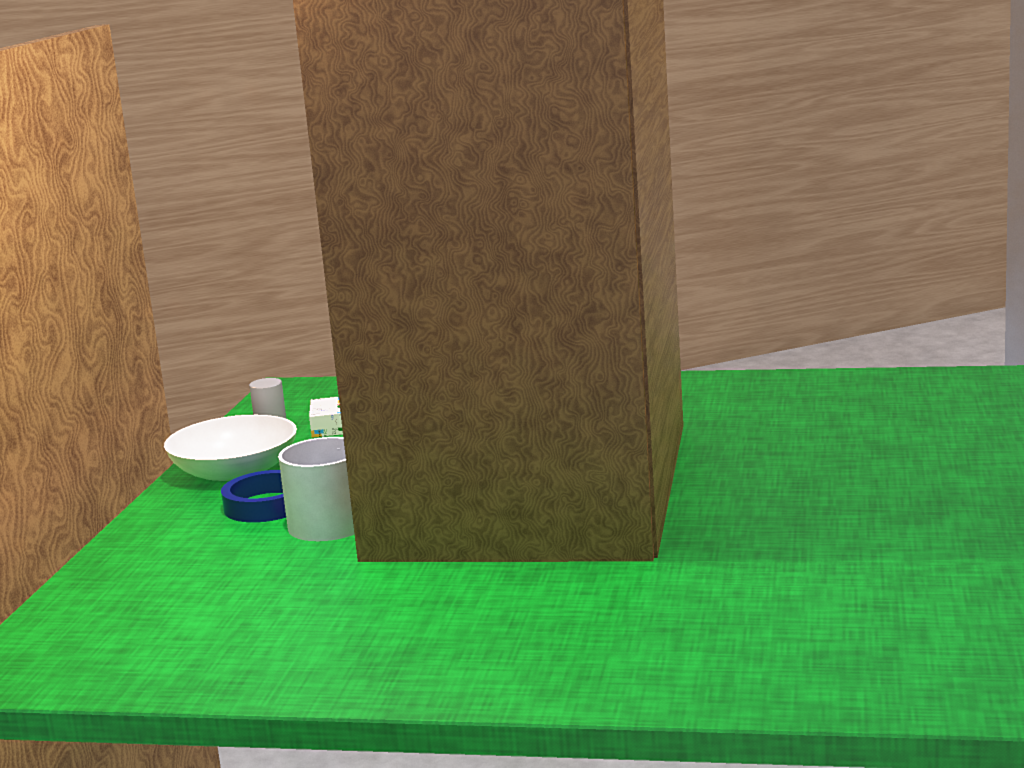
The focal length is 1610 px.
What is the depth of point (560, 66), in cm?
142.8
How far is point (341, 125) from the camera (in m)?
1.478
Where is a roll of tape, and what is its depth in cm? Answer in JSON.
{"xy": [254, 507], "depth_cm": 173.4}
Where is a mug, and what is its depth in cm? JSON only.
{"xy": [316, 489], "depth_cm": 165.8}
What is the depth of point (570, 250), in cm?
147.9
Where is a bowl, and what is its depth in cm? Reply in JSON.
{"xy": [230, 444], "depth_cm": 195.0}
